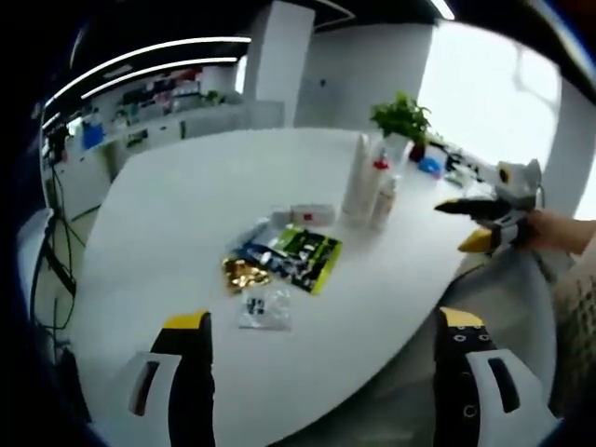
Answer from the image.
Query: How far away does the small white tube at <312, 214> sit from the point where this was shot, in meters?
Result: ~0.370 metres
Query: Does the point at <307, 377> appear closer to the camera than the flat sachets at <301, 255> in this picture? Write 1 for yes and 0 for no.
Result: 1
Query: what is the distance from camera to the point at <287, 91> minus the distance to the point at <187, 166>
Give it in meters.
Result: ~1.775 metres
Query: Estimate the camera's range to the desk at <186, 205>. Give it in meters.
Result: ~0.368 metres
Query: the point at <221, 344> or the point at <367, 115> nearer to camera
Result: The point at <221, 344>
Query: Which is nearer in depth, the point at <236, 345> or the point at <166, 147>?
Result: The point at <236, 345>
